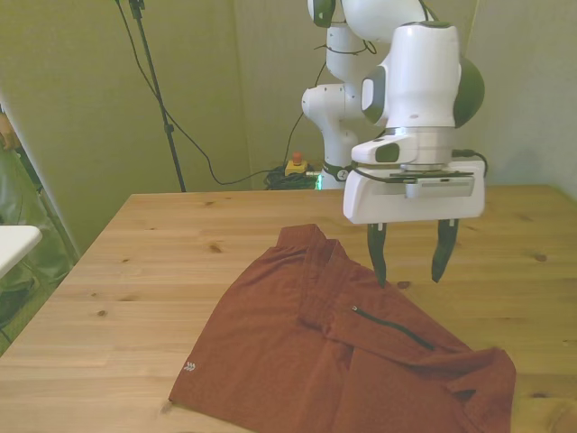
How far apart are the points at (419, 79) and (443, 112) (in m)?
0.049
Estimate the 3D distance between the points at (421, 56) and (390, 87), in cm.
5.8
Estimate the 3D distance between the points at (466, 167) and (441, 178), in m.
0.038
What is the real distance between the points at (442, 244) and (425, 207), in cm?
6.6
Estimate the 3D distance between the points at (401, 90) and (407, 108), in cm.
2.3
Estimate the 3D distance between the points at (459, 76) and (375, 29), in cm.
26.8
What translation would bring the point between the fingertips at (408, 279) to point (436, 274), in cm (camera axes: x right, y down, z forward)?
4.0, -0.7, -0.3
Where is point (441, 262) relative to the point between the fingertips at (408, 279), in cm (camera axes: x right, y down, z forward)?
4.3, -2.5, -1.1
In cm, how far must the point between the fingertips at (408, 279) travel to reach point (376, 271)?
5.1
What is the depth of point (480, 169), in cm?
47.5
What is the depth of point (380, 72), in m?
0.483
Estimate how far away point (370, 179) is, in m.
0.455
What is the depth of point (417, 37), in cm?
41.8
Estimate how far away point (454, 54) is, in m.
0.413
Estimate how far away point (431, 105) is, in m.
0.425
